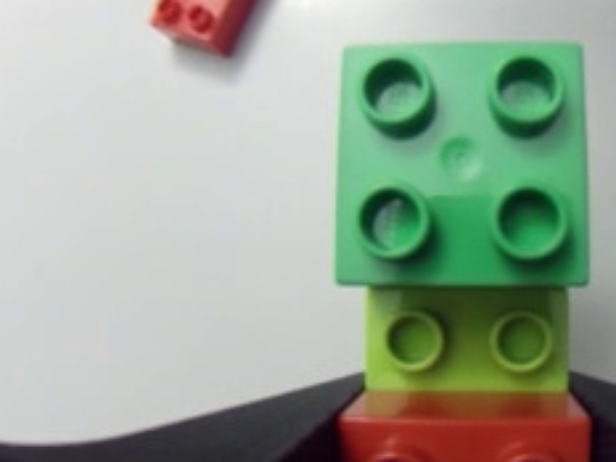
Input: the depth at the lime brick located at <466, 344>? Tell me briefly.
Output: Somewhere near 8.8 cm.
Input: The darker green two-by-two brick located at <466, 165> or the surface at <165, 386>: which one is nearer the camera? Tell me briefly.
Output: Should be the darker green two-by-two brick located at <466, 165>.
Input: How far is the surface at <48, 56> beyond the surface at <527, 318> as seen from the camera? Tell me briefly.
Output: Roughly 17.8 cm.
